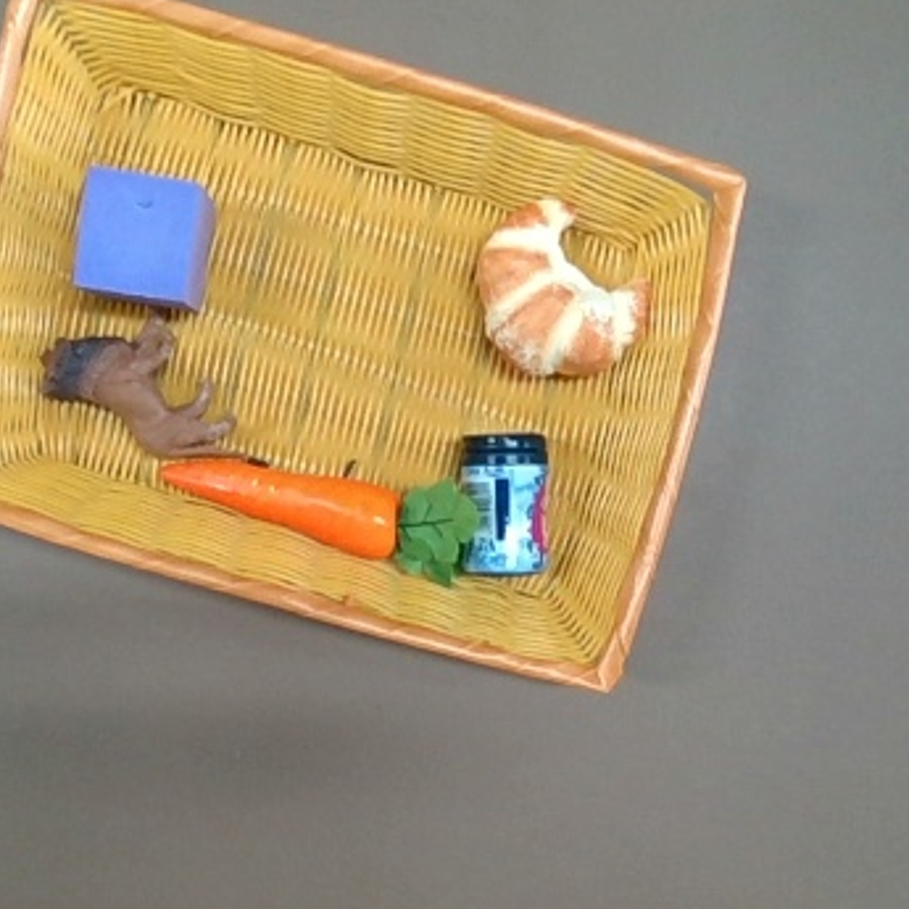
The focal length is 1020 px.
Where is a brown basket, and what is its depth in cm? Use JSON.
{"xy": [362, 175], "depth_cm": 58.9}
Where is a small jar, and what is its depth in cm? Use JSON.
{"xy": [501, 472], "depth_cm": 56.4}
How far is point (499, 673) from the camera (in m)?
0.620
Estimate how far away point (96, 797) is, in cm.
62.0
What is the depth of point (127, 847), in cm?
62.3
